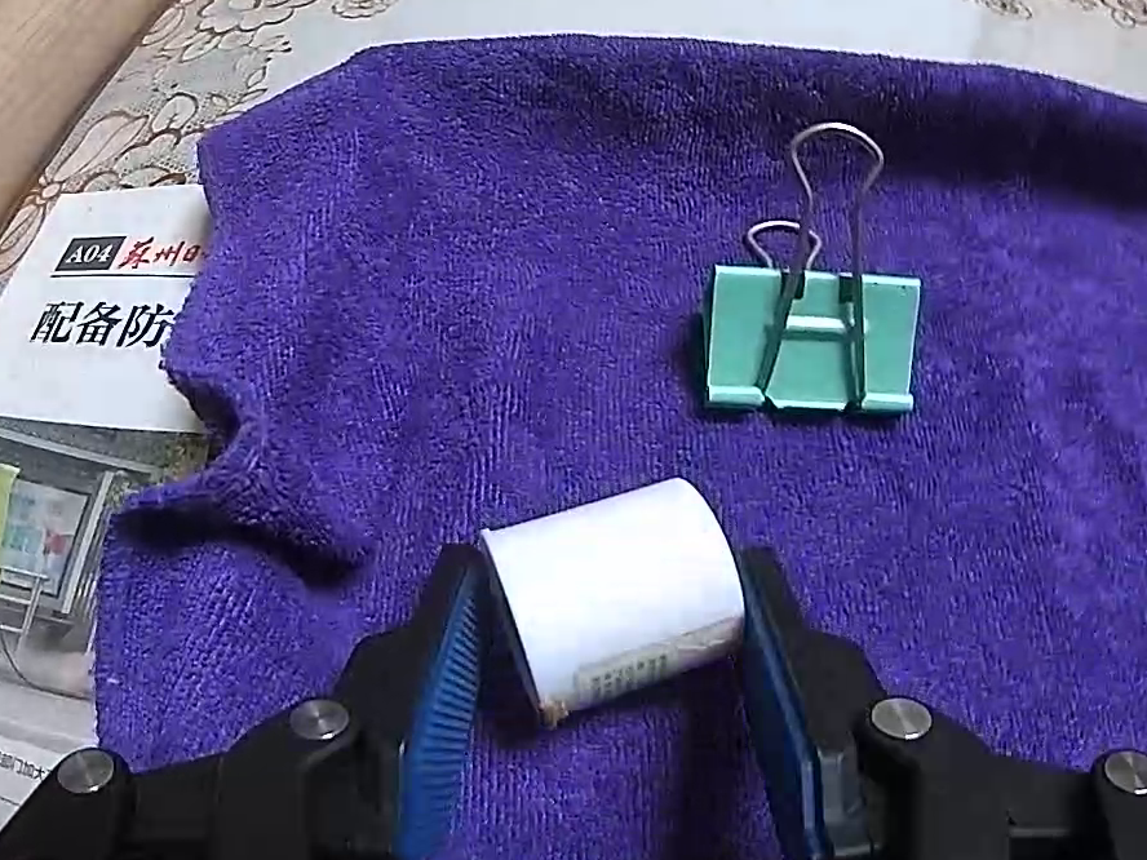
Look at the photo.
> I'm about to grab the white roll at (621, 592). How wide is it in inches? Use a full sentence.
To grasp the white roll at (621, 592), the gripper must open about 1.2 inches.
> Which is further off, the white roll at (621, 592) or the purple towel at (435, 329)? Use a full sentence.
Given the white roll at (621, 592) and the purple towel at (435, 329), the farther one from the lens is the purple towel.
> How far is the white roll at (621, 592) from the purple towel at (435, 329) in inches? Use a full sentence.
The white roll at (621, 592) and the purple towel at (435, 329) are 2.8 inches apart.
> Distance of the green binder clip at (795, 336) from the lens in inches? Use a full sentence.
The camera is separated from the green binder clip at (795, 336) by 5.7 inches.
